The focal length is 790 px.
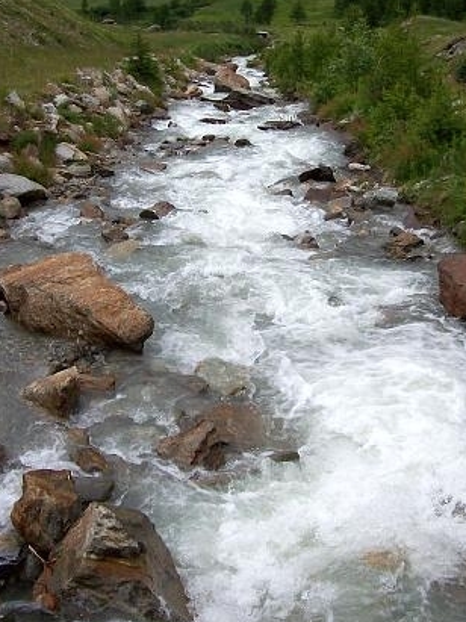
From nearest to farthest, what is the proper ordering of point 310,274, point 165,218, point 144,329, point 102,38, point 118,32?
point 144,329 < point 310,274 < point 165,218 < point 102,38 < point 118,32

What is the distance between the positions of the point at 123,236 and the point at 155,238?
0.71m

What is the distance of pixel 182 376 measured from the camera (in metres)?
12.2

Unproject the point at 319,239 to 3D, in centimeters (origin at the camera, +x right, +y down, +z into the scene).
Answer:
(196, -160, 1772)

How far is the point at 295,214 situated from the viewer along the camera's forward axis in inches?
769

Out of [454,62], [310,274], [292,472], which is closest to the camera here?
[292,472]

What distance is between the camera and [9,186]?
19673mm

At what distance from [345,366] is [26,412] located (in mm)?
4818

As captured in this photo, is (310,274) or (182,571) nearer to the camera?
(182,571)

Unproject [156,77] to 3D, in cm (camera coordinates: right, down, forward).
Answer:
(-383, -1165, 3906)

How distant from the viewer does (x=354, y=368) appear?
40.3 feet

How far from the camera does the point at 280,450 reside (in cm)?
1046

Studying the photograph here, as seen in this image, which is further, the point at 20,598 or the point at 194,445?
the point at 194,445

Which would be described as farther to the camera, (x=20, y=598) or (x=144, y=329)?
(x=144, y=329)

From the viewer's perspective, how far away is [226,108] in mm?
36123

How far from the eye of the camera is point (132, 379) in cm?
1207

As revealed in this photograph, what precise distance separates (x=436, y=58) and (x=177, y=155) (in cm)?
1626

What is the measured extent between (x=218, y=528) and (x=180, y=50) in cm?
5231

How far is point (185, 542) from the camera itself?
896 cm

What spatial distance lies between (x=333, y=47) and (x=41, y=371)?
3251 cm

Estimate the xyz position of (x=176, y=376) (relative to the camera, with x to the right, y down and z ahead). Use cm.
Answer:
(-87, 99, 1216)

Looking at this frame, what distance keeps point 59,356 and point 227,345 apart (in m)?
2.71

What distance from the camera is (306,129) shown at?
3065 cm
